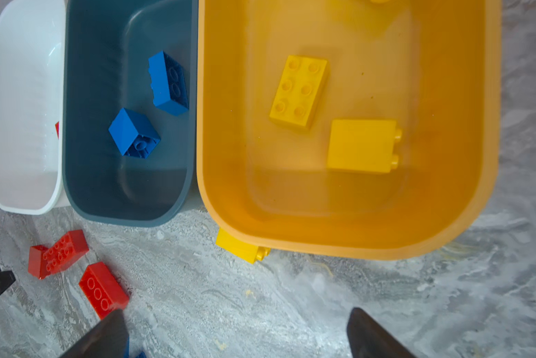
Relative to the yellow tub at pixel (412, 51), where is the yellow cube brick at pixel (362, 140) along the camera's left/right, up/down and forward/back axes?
left: 0.045 meters; down: 0.064 meters; back: 0.014 meters
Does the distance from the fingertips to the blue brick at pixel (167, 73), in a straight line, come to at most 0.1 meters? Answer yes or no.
no
